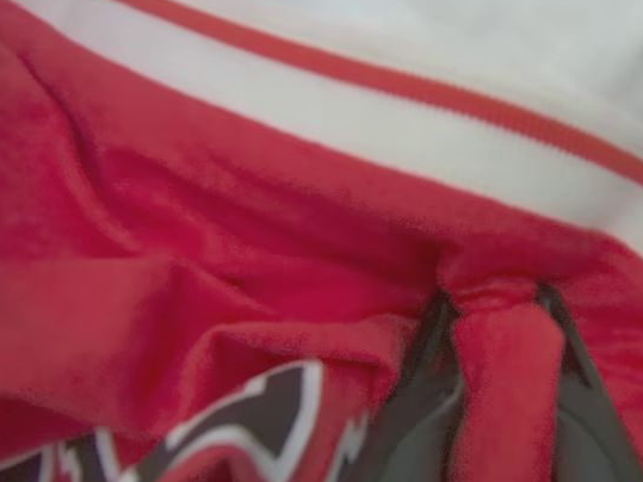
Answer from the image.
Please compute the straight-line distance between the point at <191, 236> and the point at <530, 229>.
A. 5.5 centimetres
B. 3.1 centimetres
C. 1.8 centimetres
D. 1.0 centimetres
A
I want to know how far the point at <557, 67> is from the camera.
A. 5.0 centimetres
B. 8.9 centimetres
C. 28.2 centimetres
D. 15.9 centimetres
B
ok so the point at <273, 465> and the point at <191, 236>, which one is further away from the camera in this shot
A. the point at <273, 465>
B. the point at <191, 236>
B
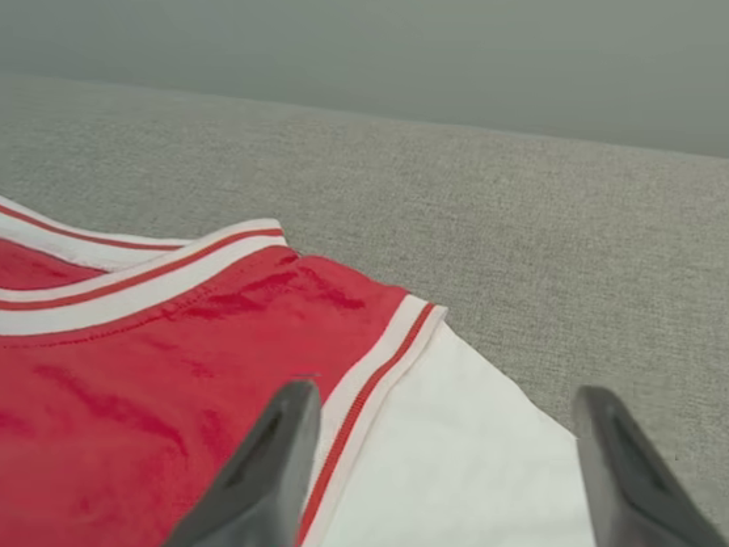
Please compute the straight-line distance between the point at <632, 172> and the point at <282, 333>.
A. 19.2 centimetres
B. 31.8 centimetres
A
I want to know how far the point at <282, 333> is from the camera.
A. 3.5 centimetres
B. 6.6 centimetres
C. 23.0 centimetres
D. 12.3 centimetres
C
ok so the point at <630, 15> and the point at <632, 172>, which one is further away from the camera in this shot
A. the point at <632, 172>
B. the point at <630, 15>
B
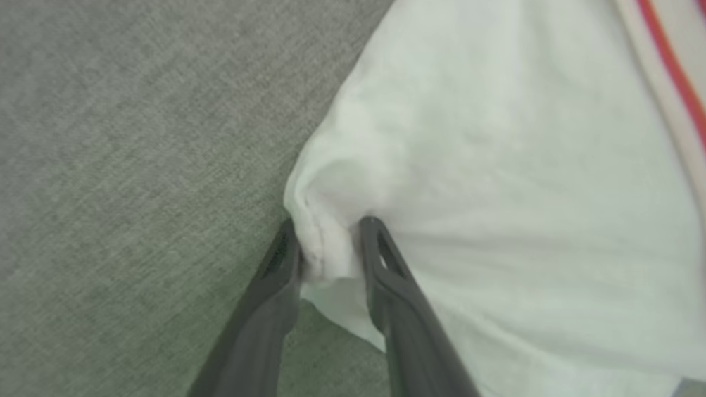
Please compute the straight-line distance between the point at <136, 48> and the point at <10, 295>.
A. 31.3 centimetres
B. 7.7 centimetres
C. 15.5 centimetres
B
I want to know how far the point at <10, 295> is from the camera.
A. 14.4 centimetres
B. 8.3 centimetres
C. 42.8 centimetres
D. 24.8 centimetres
B
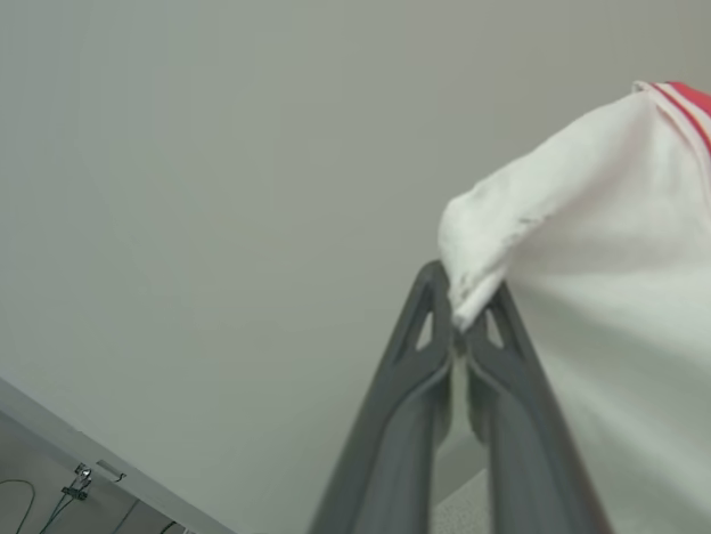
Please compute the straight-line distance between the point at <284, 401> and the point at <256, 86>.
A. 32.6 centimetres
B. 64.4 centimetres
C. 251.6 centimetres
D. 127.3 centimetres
A
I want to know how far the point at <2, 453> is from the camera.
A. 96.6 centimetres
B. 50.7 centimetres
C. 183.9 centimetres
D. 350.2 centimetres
C
